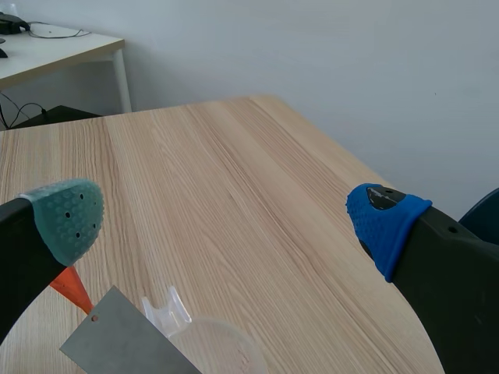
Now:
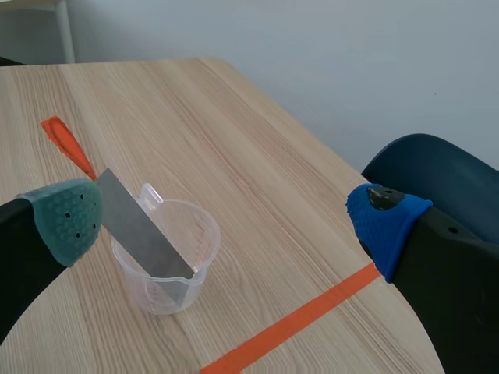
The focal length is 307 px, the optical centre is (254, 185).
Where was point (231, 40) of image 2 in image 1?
[283, 73]
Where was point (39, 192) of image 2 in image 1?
on the gripper
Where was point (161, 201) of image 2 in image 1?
[189, 320]
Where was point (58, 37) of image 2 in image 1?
[115, 85]
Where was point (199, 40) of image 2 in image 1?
[249, 75]
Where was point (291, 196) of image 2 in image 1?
[366, 276]
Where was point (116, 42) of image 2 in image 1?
[168, 84]
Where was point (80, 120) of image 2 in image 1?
[117, 180]
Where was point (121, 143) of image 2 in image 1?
[158, 207]
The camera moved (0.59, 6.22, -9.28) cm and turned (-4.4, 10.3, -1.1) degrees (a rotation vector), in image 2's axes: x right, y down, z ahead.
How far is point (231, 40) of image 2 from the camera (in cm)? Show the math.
In image 1: (283, 73)
Lens distortion: small
Corrected for the turn = (283, 73) rotated by (4.4, -10.3, 1.1) degrees = (230, 46)
Parallax in y = 46 - 40 = 6 px, too small to triangulate
Depth ≈ 90.4 cm
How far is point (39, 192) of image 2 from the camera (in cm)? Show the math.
In image 1: it moves with the camera, so can't triangulate
Depth ≈ 8.7 cm
